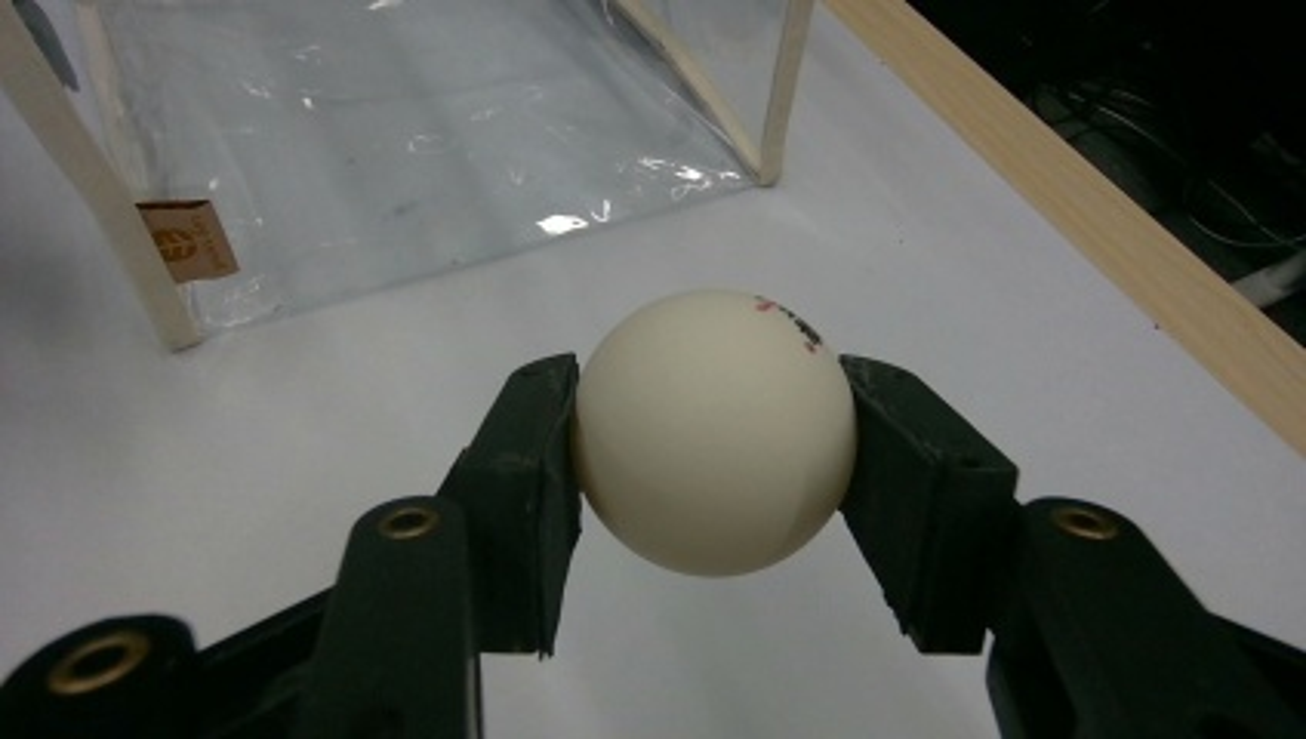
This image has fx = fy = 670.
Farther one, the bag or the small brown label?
bag
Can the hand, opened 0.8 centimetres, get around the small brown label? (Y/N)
N
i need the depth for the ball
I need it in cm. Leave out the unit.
7.8
